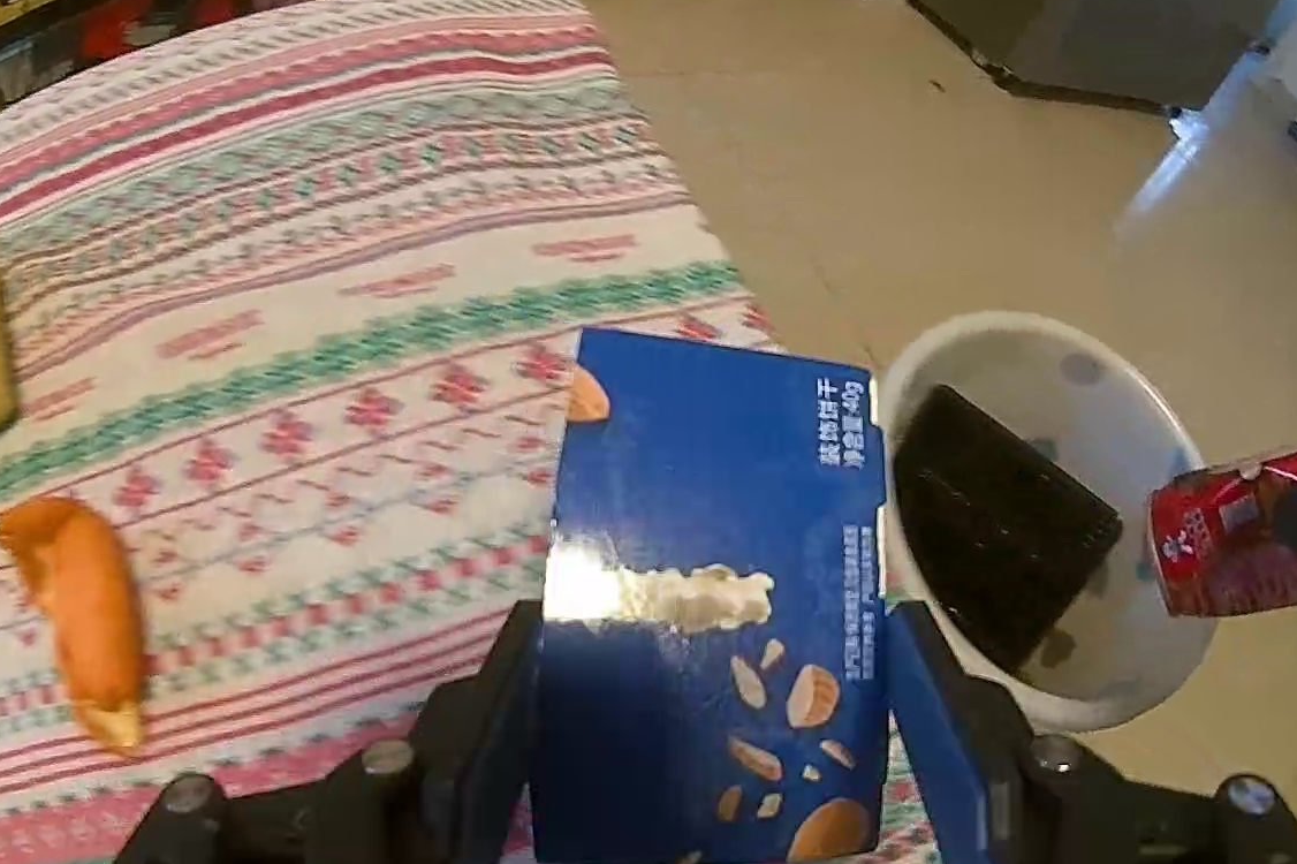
If the camera had to dodge the crushed red can at x=1219, y=560, which way should it dodge, left or right?
left
Does the left side of the frame lie nearer to the crushed red can at x=1219, y=560 than the right side does?
no
